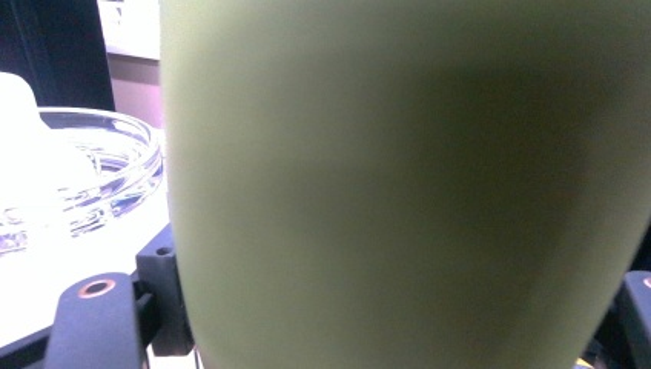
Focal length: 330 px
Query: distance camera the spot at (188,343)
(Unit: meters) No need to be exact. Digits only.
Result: 0.09
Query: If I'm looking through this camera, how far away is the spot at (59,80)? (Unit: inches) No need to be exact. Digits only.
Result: 47
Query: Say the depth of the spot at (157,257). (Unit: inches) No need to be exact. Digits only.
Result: 3
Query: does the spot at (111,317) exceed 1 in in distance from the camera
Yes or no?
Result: Yes
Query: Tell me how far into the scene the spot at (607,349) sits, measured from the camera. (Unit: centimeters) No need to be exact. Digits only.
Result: 7
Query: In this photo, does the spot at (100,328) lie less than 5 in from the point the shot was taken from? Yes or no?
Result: Yes
